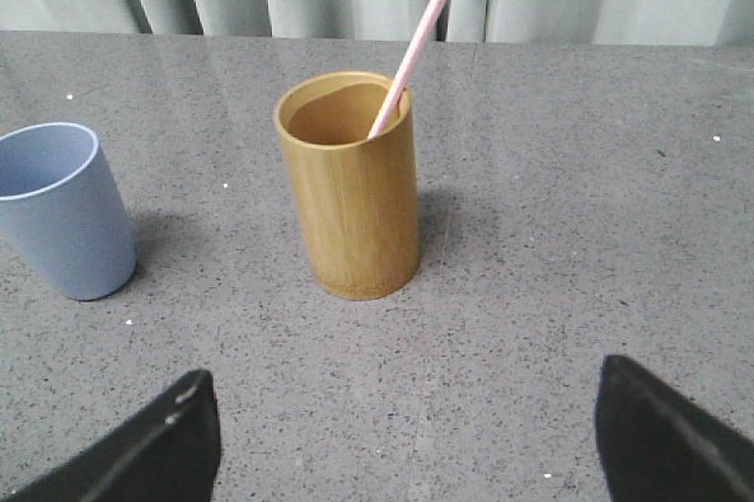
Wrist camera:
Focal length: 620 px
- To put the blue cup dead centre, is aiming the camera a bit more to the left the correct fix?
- yes
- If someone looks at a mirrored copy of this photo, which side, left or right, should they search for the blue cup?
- right
